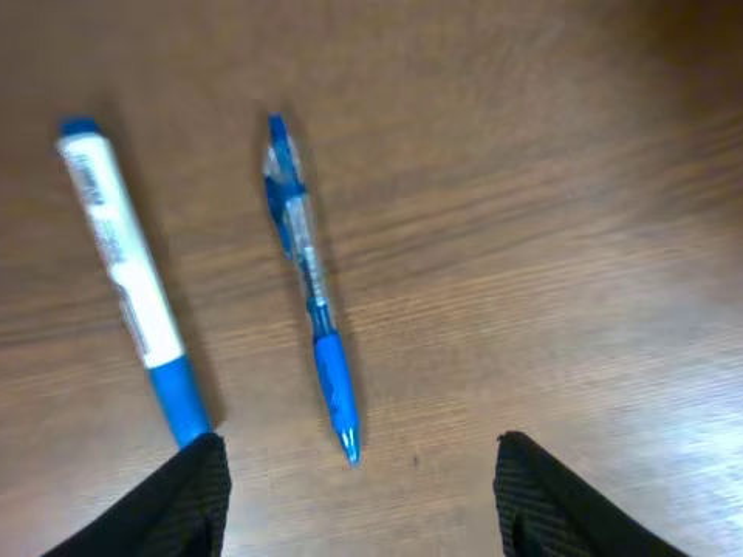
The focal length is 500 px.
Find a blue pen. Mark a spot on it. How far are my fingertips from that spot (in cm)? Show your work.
Where the fingertips would meet: at (362, 457), depth ≈ 9.5 cm
Blue pen: at (290, 208), depth ≈ 19.6 cm
Ahead = object depth - fingertip depth = 19.6 - 9.5 = 10.1 cm
Right of the fingertips ≈ -2.9 cm
Down from the fingertips ≈ -6.2 cm
Straight-line distance = √(ahead² + right² + down²) = √(10.1² + (-2.9)² + (-6.2)²) = 12.2 cm
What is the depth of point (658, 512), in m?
0.218
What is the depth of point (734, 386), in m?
0.212
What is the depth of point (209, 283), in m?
0.209
